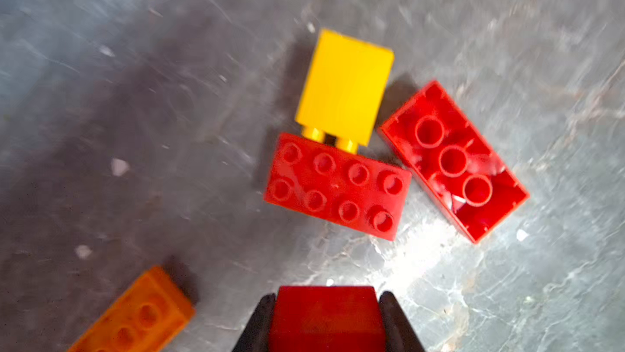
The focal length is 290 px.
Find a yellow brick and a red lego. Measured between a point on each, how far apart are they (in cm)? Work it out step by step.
Yellow brick: pixel (342, 97), depth ≈ 12.4 cm
Red lego: pixel (477, 191), depth ≈ 13.3 cm
Gap across the image ≈ 7.3 cm
Depth gap = 13.3 − 12.4 = 0.9 cm
Straight-line distance = √(gap across the image² + depth gap²) = √(7.3² + 0.9²) = 7.4 cm
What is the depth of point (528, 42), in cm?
15.0
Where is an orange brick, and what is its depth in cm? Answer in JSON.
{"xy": [151, 312], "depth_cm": 14.7}
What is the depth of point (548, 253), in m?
0.15
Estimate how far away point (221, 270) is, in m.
0.16
